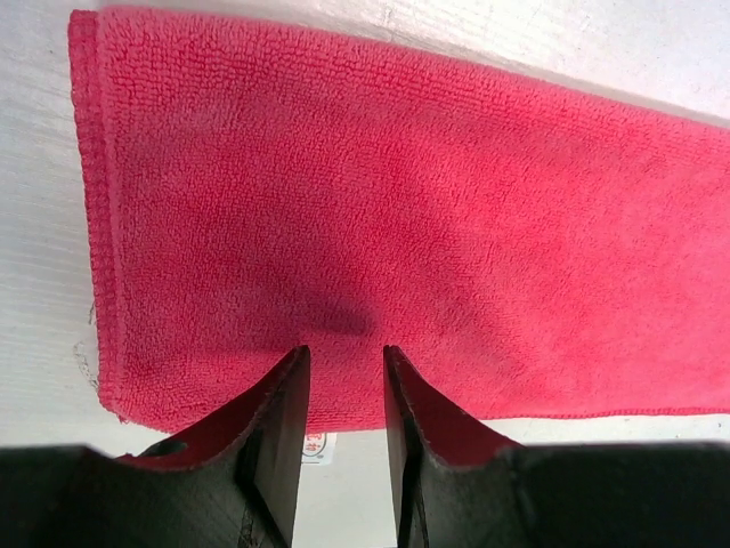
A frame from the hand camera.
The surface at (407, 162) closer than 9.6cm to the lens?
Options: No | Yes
No
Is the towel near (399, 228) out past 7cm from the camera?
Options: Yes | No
Yes
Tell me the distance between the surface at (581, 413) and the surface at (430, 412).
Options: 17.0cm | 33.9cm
17.0cm
